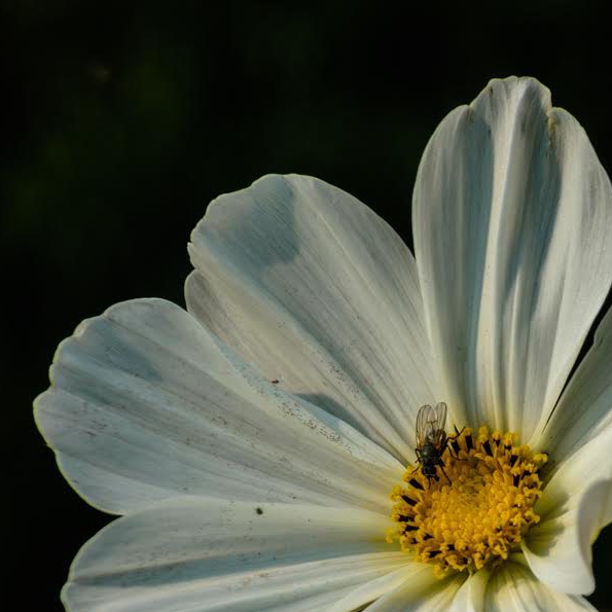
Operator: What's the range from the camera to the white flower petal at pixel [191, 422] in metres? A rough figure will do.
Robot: 0.18 m.
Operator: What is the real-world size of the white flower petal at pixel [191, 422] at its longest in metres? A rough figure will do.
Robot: 0.03 m.
